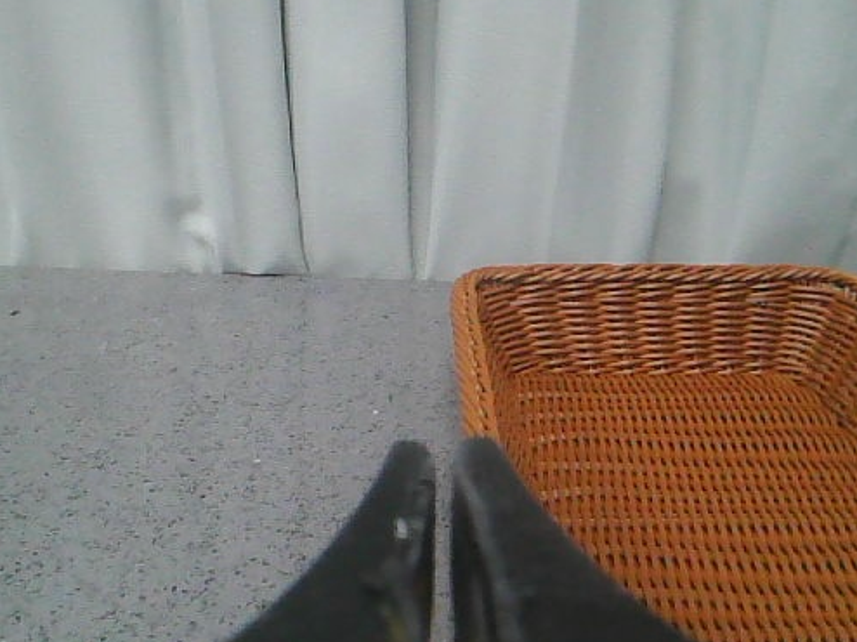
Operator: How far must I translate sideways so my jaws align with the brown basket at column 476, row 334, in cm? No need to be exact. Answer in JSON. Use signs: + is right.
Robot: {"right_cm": 2}
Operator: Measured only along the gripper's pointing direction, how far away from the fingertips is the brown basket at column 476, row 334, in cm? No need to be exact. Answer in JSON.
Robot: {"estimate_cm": 28}
